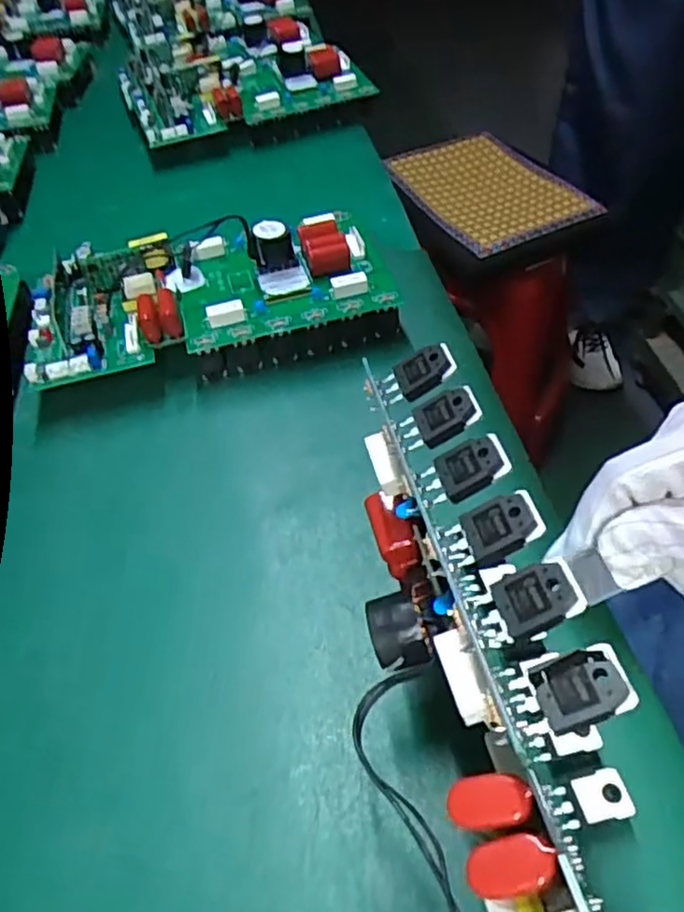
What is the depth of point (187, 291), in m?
0.41
